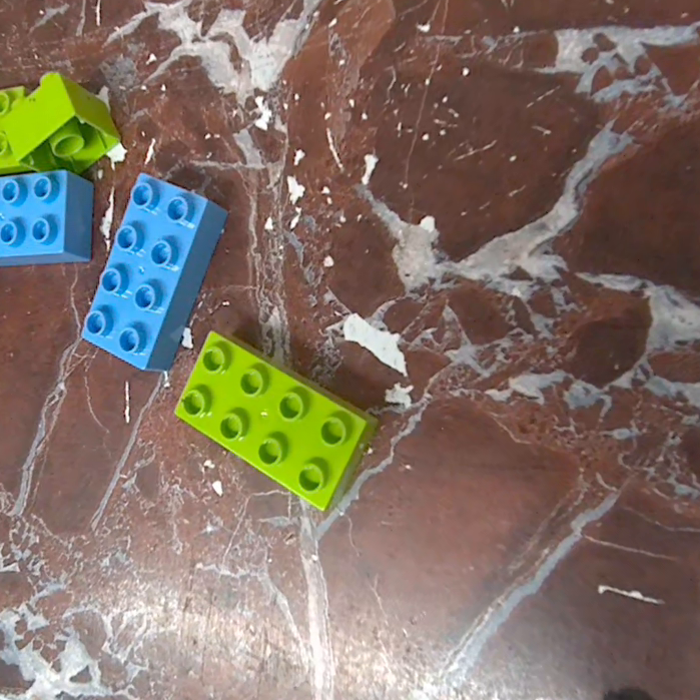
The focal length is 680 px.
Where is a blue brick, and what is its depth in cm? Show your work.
Pixel: (172, 220)
Edge pixels: (108, 259), (199, 292)
Apparent span = sqrt((199 - 108)^2 + (292 - 259)^2) = 97 px
Physical span: about 3.7 cm
Depth = focal length * physical span / apparent span = 680 * 3.7 / 97 = 25.9 cm
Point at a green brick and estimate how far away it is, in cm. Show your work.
Pixel: (272, 417)
Edge pixels: (191, 375), (355, 468)
Apparent span = sqrt((355 - 191)^2 + (468 - 375)^2) = 189 px
Physical span: about 6.5 cm
Depth = focal length * physical span / apparent span = 680 * 6.5 / 189 = 23.4 cm
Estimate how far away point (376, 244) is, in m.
0.240
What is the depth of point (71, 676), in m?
0.275
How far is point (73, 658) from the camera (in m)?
0.275
